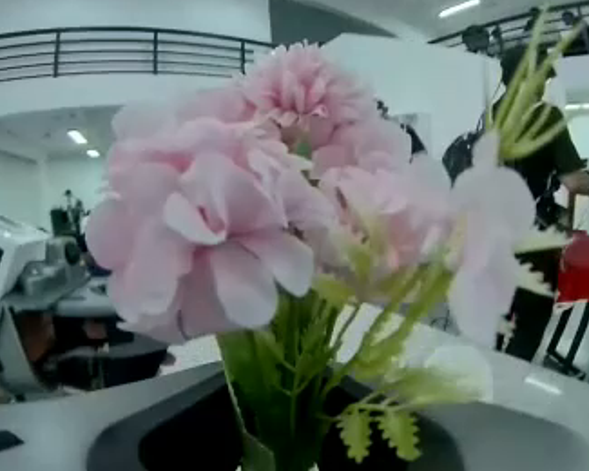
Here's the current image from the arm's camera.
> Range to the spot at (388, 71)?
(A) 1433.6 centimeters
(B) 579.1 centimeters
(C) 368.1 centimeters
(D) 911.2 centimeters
C
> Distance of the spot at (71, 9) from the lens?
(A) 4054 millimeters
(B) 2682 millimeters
B
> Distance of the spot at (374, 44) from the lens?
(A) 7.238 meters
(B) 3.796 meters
B
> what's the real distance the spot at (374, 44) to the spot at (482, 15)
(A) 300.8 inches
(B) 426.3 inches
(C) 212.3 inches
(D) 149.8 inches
C
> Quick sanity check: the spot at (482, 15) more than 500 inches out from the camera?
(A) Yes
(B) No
B
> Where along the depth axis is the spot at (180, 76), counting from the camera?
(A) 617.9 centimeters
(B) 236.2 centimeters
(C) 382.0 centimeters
C
